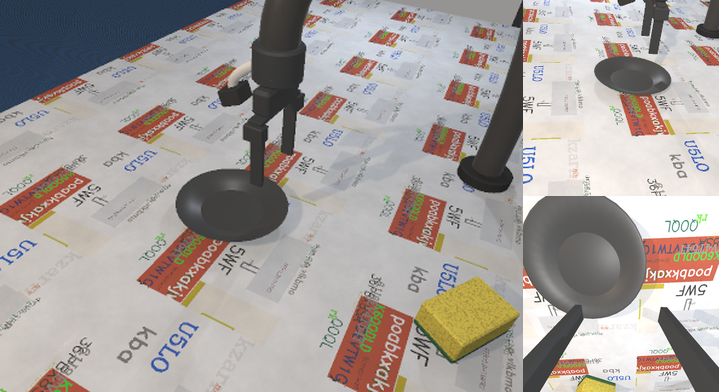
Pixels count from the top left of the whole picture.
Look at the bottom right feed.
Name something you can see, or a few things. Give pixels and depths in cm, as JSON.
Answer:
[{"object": "plate", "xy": [584, 254], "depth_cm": 14.1}]

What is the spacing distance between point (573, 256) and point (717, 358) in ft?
1.367

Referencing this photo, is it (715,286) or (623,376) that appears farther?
(623,376)

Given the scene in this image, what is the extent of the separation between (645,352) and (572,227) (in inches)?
11.33

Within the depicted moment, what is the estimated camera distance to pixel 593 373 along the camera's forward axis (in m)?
0.270

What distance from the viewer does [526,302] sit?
0.175 metres

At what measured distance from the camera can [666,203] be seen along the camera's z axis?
0.123 m

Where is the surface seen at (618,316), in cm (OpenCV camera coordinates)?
(-0.6, 4.5, 19.3)

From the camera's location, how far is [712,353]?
247 millimetres

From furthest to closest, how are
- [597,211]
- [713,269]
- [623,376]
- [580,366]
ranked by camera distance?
1. [623,376]
2. [580,366]
3. [713,269]
4. [597,211]

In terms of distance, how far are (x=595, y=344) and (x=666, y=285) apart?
0.660 ft

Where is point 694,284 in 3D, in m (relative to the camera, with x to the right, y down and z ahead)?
(0.129, -0.018, 0.168)

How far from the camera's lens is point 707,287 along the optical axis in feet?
0.564

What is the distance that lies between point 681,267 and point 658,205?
3.70 inches

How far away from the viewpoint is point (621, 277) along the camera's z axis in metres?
0.154

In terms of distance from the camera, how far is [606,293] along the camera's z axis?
0.548 ft

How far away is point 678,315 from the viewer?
19.5cm

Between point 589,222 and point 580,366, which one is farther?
point 580,366
